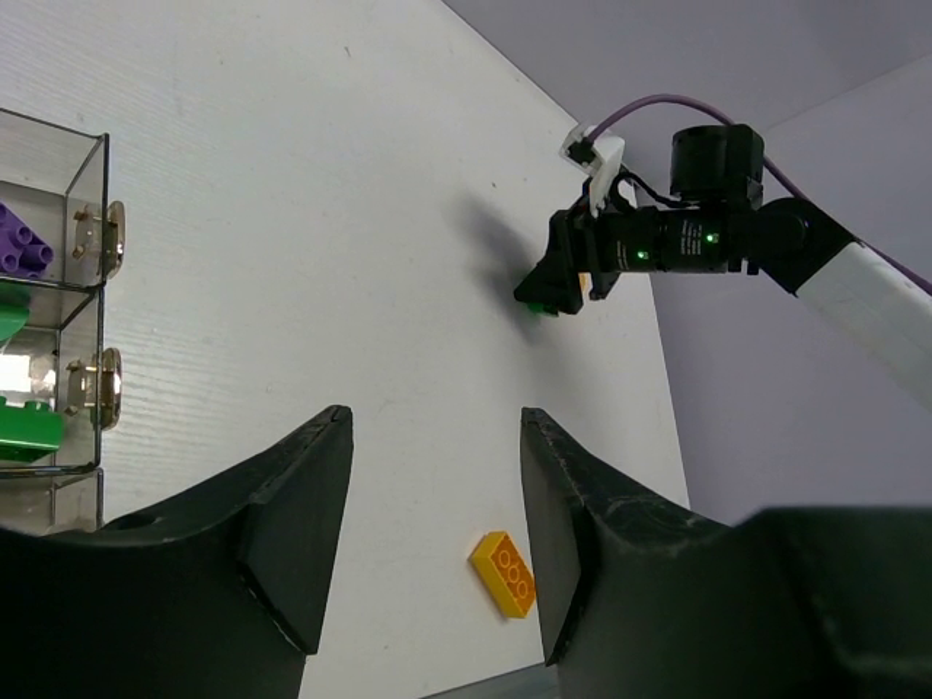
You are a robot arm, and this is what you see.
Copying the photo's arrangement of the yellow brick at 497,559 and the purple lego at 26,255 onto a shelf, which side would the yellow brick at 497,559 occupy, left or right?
right
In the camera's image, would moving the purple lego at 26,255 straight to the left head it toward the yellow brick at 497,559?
no
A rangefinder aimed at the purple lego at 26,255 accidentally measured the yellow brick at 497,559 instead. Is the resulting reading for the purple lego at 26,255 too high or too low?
too high
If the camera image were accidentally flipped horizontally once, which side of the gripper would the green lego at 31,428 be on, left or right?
right
